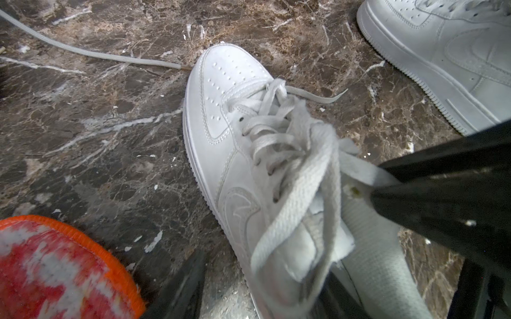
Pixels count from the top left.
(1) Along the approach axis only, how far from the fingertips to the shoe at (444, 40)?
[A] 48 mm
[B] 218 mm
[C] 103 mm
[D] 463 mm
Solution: B
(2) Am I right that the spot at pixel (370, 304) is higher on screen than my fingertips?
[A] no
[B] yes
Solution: A
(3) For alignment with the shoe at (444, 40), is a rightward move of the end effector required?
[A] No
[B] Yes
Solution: B
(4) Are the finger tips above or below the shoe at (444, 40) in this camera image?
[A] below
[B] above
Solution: A
